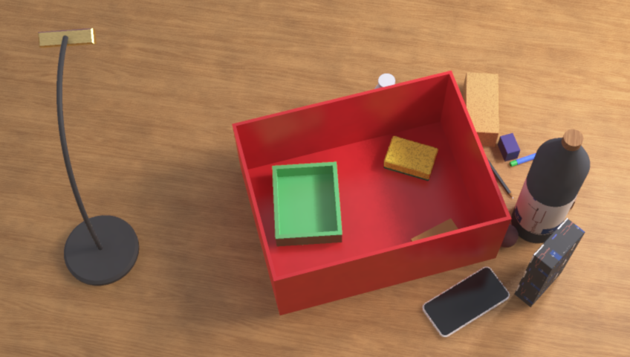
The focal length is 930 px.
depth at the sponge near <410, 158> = 173cm
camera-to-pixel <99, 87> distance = 186cm
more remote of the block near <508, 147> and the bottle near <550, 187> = the block
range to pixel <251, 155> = 172cm
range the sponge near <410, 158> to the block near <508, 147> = 18cm
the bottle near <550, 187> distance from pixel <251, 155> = 55cm
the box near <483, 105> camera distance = 176cm
